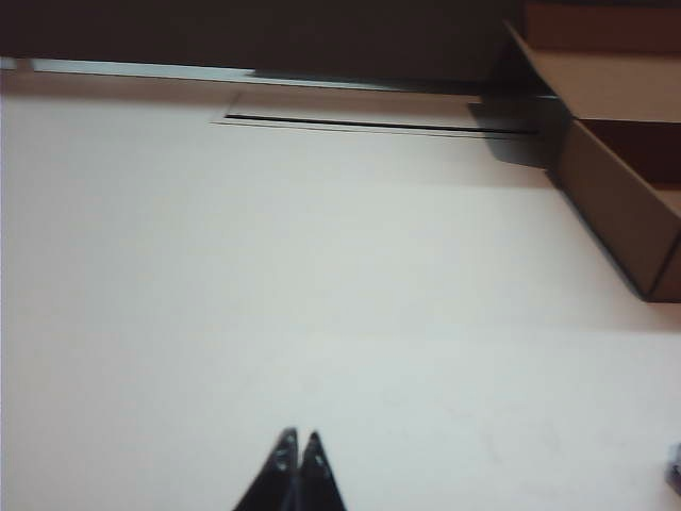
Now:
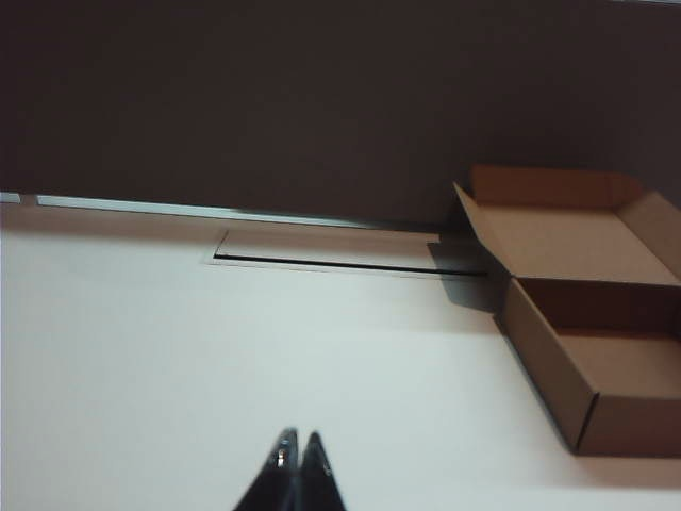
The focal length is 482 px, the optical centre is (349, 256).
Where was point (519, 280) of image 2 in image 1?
[583, 122]
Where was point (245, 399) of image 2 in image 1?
[261, 248]
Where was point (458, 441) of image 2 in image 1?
[507, 289]
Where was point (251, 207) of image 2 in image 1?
[266, 66]
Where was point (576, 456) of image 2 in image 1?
[648, 302]
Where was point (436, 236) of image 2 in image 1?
[477, 98]
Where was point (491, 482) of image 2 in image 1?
[547, 330]
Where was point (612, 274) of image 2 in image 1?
out of view
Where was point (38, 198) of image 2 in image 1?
[35, 63]
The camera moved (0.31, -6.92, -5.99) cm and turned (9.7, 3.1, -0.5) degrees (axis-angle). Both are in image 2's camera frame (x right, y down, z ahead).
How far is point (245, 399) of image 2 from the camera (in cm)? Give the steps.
Match in image 1: (261, 248)
Lens distortion: small
With the camera's turn undone = (261, 248) rotated by (-9.7, -3.1, 0.5) degrees = (232, 330)
Disparity in y = 330 - 399 = -69 px
Pixels from centre = 330 - 256 = 74 px
Depth = (focal length × move down - pixels from centre × move ahead) / disparity = (482 × (-6.92) - 74 × (-5.99)) / (-69) = (-3335.44 - (-443.26)) / (-69) = -2892.18 / (-69) = 41.9 cm
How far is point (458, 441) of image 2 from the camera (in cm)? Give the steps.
Match in image 1: (507, 289)
Lens distortion: small
With the camera's turn undone = (507, 289) rotated by (-9.7, -3.1, 0.5) degrees = (482, 373)
Disparity in y = 373 - 441 = -68 px
Pixels from centre = 373 - 256 = 117 px
Depth = (focal length × move down - pixels from centre × move ahead) / disparity = (482 × (-6.92) - 117 × (-5.99)) / (-68) = (-3335.44 - (-700.83)) / (-68) = -2634.61 / (-68) = 38.7 cm
